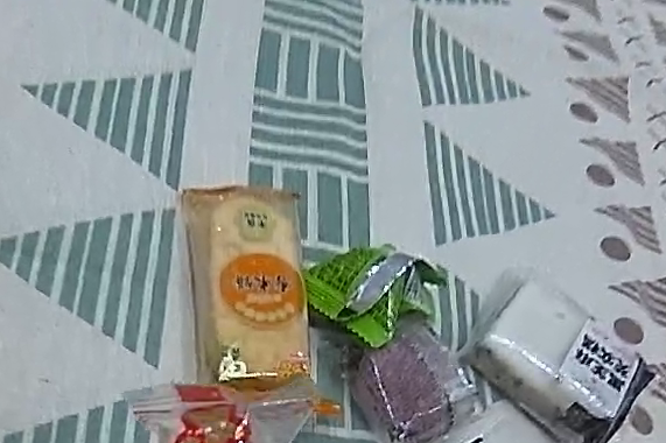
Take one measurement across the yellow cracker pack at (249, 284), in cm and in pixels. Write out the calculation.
Real size ≈ 4.0 cm
Opposite edges: (190, 289), (302, 280)
Size in the image = √((302 − 190)² + (289 − 280)²) = 112 px
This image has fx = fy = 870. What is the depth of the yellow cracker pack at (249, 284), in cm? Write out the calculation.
Depth = focal length × real size / size in the image = 870 × 4.0 / 112 = 31.1 cm
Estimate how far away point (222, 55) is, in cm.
39.2
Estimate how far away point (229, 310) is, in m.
0.299
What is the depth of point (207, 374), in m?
0.296
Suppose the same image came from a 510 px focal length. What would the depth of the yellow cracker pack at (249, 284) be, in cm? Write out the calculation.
Depth = focal length × real size / size in the image = 510 × 4.0 / 112 = 18.2 cm
